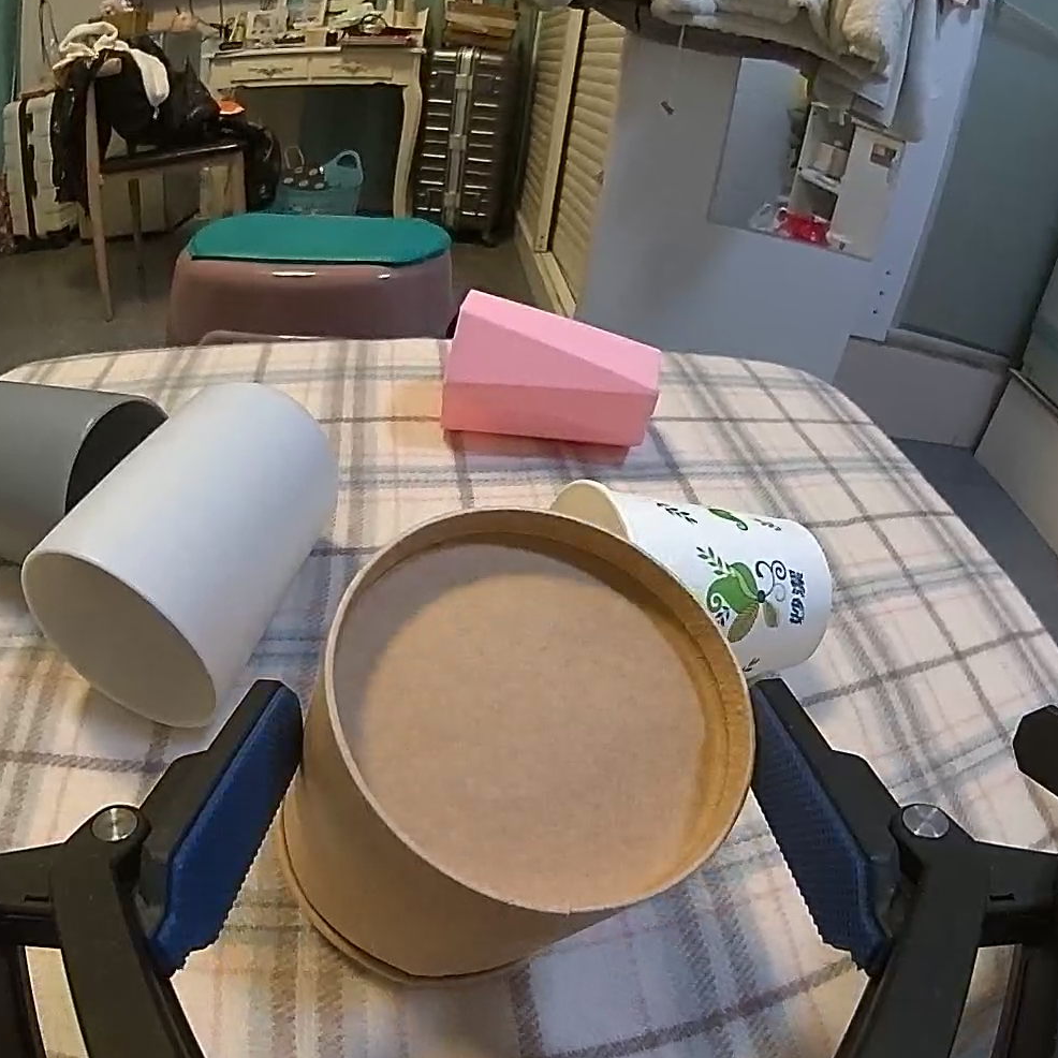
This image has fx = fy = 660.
Between the plain white cup at (188, 553) and the brown paper cup at (523, 744), the one closer to the camera is the brown paper cup.
Between the plaid tablecloth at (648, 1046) and the pink faceted cup at (550, 391), the one closer to the camera is the plaid tablecloth.
The distance separating the pink faceted cup at (550, 391) and the plain white cup at (188, 553) is roughly 7 inches.
The longest measurement of the pink faceted cup at (550, 391) is around 4 inches.
The z-distance from the camera to the grey cup at (16, 465) is 7 inches.
The estimated width of the pink faceted cup at (550, 391) is 2 inches.
